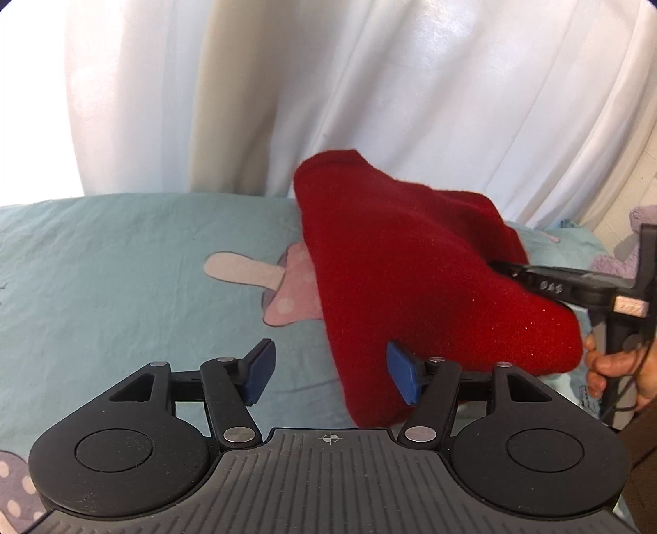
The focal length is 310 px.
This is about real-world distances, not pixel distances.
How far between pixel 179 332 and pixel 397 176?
365 millimetres

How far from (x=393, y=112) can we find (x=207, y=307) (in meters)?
0.314

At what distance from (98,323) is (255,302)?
5.42 inches

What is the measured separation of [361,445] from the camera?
6.0 cm

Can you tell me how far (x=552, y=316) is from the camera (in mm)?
172

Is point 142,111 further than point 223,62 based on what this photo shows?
Yes

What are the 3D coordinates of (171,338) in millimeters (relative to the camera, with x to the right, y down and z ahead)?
(-118, 43, 215)

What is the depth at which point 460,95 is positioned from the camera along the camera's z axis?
33.4cm

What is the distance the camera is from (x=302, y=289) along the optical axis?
27.9 centimetres

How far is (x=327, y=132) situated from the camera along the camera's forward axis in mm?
352

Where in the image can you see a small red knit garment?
(410, 263)

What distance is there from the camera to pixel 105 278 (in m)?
0.231

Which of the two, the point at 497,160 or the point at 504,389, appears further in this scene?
the point at 497,160

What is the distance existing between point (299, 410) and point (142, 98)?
0.358 metres

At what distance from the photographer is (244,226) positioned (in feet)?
1.036

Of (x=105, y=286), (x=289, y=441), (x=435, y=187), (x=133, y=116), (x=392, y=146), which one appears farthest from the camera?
(x=435, y=187)

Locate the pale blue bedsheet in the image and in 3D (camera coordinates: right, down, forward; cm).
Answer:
(122, 267), at (-18.8, -1.3, 24.3)

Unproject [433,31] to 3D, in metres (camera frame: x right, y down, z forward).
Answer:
(0.121, -0.286, 0.258)

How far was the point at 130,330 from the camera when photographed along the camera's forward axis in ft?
0.683
